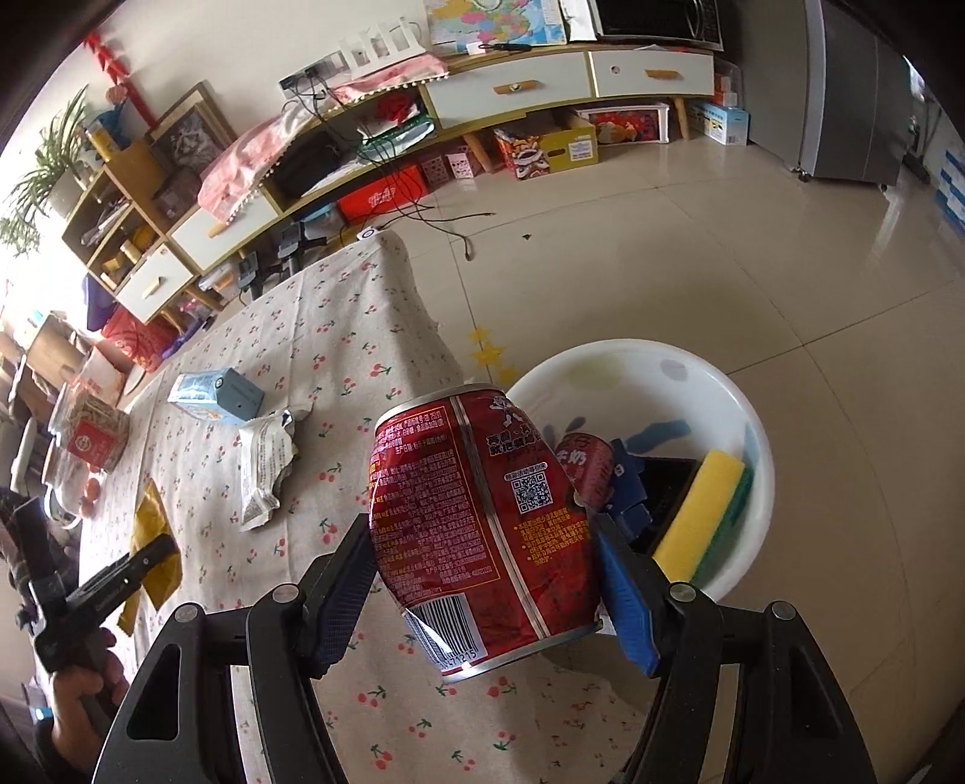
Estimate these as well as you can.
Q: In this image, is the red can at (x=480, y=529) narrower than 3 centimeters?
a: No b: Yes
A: a
